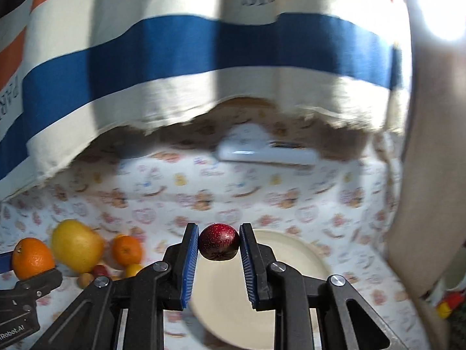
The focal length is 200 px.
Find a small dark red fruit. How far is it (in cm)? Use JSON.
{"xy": [218, 241], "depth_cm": 11.1}
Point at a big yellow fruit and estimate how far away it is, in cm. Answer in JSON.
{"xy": [76, 247], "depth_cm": 20.3}
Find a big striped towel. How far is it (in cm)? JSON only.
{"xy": [186, 50], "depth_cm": 15.9}
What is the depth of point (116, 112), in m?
0.205
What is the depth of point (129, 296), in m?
0.062
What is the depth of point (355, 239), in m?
0.297
